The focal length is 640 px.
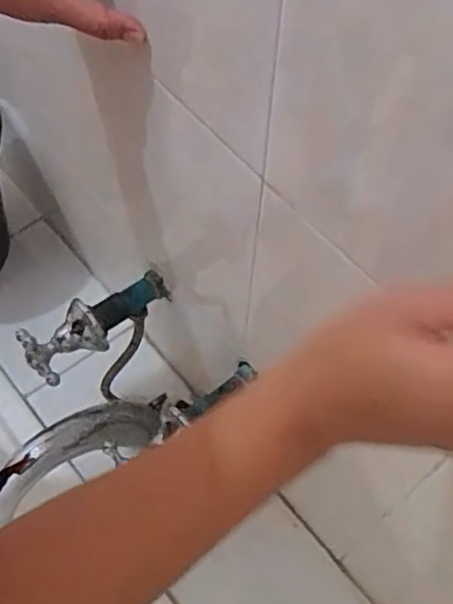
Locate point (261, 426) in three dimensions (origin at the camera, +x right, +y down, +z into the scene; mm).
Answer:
(16, 59, 293)

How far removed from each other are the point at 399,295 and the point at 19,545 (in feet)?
0.77

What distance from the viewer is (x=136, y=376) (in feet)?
2.95

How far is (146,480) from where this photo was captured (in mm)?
312

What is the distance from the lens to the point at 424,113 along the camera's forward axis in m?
0.28

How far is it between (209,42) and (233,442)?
0.794ft

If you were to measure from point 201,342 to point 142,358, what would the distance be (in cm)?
9.6

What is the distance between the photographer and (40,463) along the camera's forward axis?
0.63 m

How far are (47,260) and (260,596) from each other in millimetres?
593

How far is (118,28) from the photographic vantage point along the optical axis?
45.0 cm

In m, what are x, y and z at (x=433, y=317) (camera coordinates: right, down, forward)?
(0.082, 0.008, 0.261)

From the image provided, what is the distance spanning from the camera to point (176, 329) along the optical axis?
2.903ft

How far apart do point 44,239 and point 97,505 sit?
758 mm

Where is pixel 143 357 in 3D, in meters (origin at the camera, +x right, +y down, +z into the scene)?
(-0.119, 0.085, 0.906)

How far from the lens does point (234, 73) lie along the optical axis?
0.40 metres

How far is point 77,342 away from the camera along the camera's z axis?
26.65 inches

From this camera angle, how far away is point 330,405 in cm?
28.0
